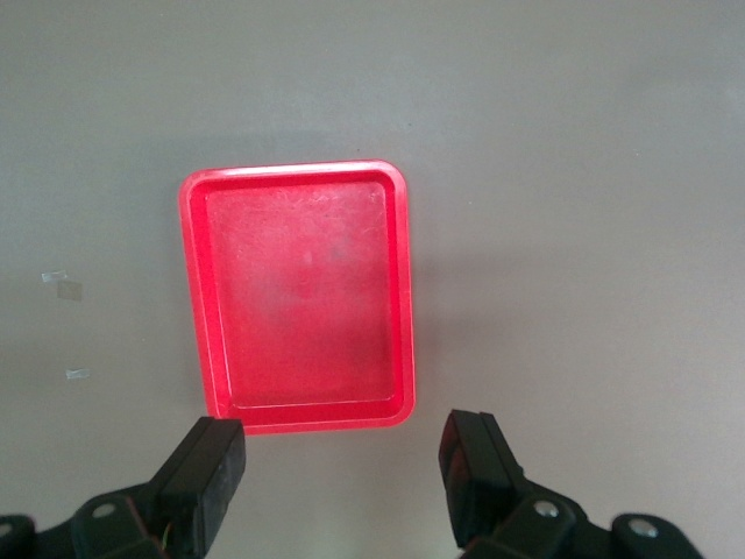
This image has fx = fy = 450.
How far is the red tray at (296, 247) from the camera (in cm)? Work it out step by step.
Real span ≈ 33.0 cm
Edges: (291, 166), (306, 430)
Span in the image = √((306 − 291)² + (430 − 166)²) = 264 px
Distance = focal length × real span / span in the image = 450 × 33.0 / 264 = 56.2 cm
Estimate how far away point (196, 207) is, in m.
0.53
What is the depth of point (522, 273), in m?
0.57
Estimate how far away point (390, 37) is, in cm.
51.6
